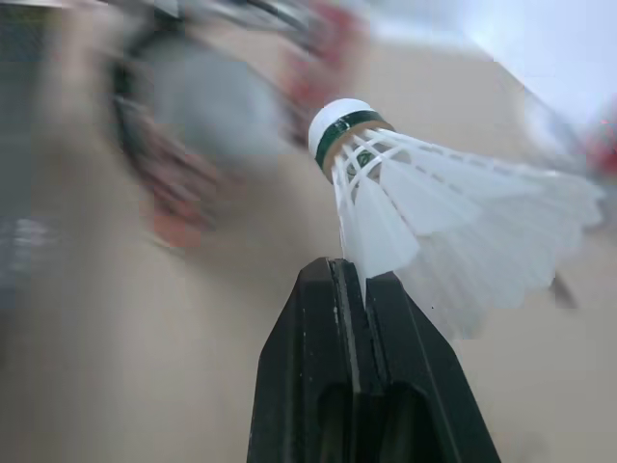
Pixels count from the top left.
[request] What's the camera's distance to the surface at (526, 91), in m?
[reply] 0.611 meters
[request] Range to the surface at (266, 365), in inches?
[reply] 2.4 inches
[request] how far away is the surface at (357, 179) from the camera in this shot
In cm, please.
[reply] 9.8 centimeters
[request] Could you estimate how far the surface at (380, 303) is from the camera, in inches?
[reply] 2.7 inches
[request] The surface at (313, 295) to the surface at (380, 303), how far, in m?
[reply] 0.012 meters
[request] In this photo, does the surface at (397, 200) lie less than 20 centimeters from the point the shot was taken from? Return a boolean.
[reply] true
